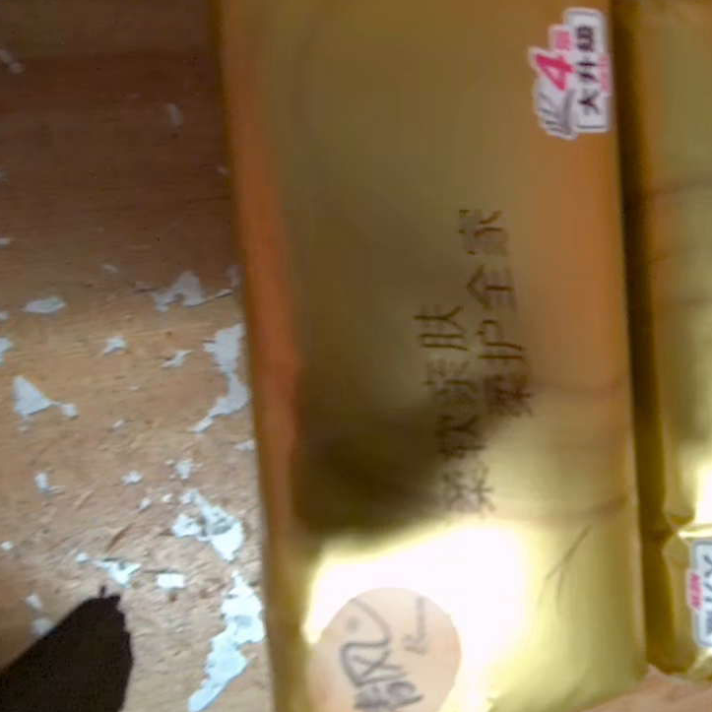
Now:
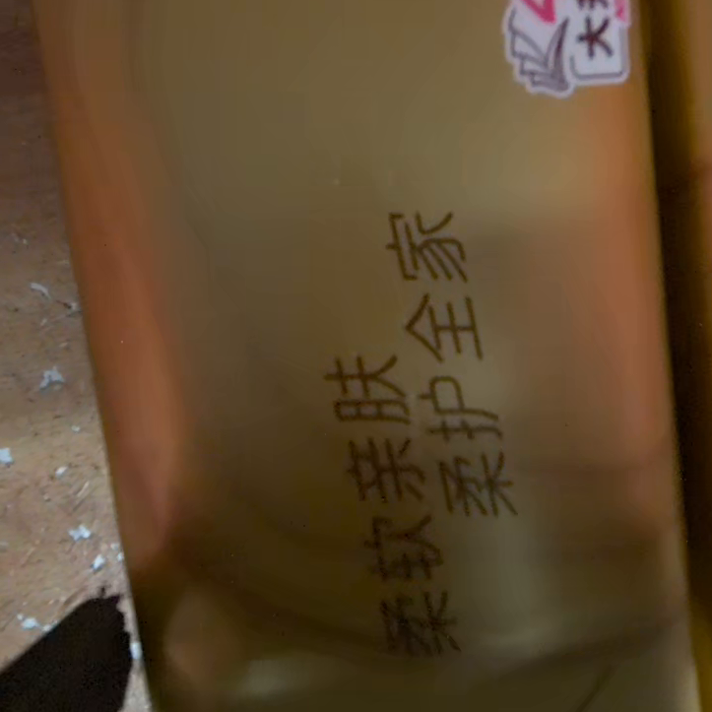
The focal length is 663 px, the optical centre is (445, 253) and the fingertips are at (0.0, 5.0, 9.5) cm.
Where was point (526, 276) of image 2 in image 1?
[544, 255]
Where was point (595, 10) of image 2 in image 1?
[589, 84]
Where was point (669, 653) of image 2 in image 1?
[625, 519]
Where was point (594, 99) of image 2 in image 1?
[587, 142]
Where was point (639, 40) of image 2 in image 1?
[614, 106]
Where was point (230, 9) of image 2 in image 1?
[358, 69]
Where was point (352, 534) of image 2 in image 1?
[426, 425]
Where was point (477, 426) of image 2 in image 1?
[510, 355]
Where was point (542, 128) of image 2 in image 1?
[555, 158]
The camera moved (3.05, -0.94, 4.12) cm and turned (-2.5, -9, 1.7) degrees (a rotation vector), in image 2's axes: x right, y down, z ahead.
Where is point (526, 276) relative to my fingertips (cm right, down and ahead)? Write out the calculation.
Match in image 1: (544, 255)
Lens distortion: small
Corrected for the turn = (544, 255) rotated by (2.5, 9, -1.7) degrees = (654, 221)
Parallax in x = 654 − 526 = 128 px
Pixels from centre = 654 − 445 = 209 px
Depth = (focal length × move right − pixels from centre × move ahead) ÷ parallax = (663 × 3.05 − 209 × 4.12) ÷ 128 = (2022.15 − 861.08) ÷ 128 = 1161.07 ÷ 128 = 9.1 cm
Right of the camera = (x − centre x) × depth ÷ focal length = (526 − 445) × 9.1 ÷ 663 = 1.1 cm
Down from the camera = (y − centre y) × depth ÷ focal length = (276 − 253) × 9.1 ÷ 663 = 0.3 cm
Offset = (right, down, depth) − fingertips = (1.1, 0.3, 9.1) − (0.0, 5.0, 9.5) = (1.1, -4.7, -0.4) cm
Between the fingers? no
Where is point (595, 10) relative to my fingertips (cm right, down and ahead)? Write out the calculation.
Match in image 1: (589, 84)
Lens distortion: small
Corrected for the turn = (589, 84) rotated by (2.5, 9, -1.7) degrees = (700, 38)
Parallax in x = 700 − 595 = 105 px
Pixels from centre = 700 − 445 = 255 px
Depth = (focal length × move right − pixels from centre × move ahead) ÷ parallax = (663 × 3.05 − 255 × 4.12) ÷ 105 = (2022.15 − 1050.6) ÷ 105 = 971.55 ÷ 105 = 9.3 cm
Right of the camera ≈ 2.1 cm
Down from the camera ≈ -3.2 cm
Offset = (right, down, depth) − fingertips = (2.1, -3.2, 9.3) − (0.0, 5.0, 9.5) = (2.1, -8.2, -0.2) cm
Between the fingers? no
